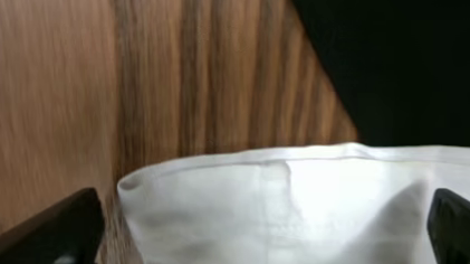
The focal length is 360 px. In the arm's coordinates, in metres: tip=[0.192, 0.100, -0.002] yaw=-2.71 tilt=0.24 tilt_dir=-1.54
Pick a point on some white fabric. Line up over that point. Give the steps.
White fabric: at (310, 211)
Spot straight below the gripper: (261, 182)
Gap right in the picture: about 0.016 m
Gap up in the picture: about -0.011 m
Picture right, in the arm's axes = (cos(yaw), sin(yaw)) = (cos(-2.71), sin(-2.71)) = (-0.908, -0.418)
Picture up, in the arm's axes = (-sin(yaw), cos(yaw)) = (0.418, -0.908)
Move = gap right * picture right + gap up * picture up = 0.016 * (-0.908, -0.418) + (-0.011) * (0.418, -0.908) = (-0.019, 0.003) m
Target = tip + move = (0.192, 0.100) + (-0.019, 0.003) = (0.173, 0.103) m
Length of the move = sqrt((-0.019)^2 + 0.003^2) = 0.019 m
Lined up already (within 0.02 m)? 0.019 < 0.02, so yes
